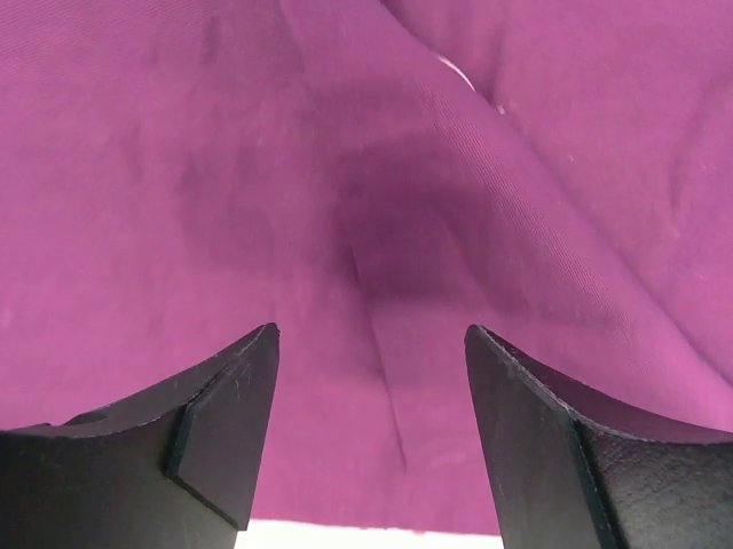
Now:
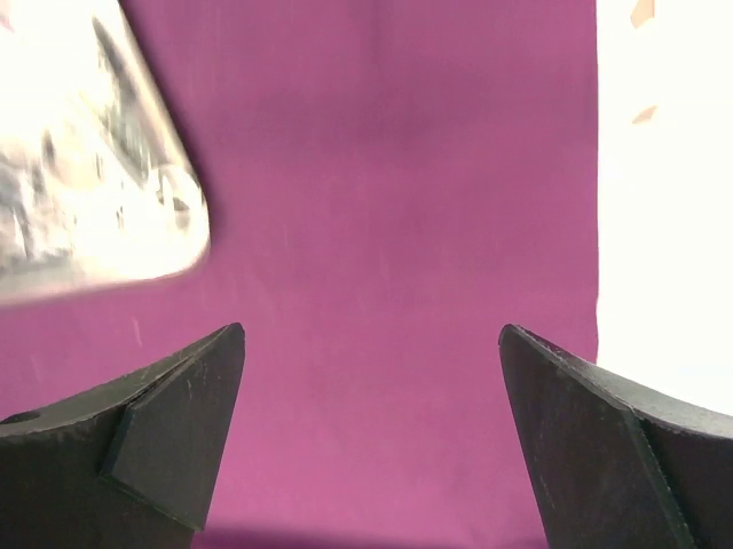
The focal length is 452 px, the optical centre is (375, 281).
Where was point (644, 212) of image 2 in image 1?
out of view
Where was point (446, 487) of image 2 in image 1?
out of view
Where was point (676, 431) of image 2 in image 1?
on the gripper
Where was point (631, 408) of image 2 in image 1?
on the gripper
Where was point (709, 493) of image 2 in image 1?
on the gripper
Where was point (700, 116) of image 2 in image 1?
out of view
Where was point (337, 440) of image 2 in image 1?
out of view
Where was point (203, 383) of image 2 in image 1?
on the gripper
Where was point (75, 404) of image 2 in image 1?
on the gripper
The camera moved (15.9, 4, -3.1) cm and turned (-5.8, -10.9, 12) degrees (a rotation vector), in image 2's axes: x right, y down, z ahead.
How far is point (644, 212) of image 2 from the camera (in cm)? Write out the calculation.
In image 1: out of view, so can't triangulate
Estimated depth: about 22.4 cm
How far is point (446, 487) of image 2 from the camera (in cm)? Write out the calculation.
In image 1: out of view, so can't triangulate
Estimated depth: about 35.3 cm
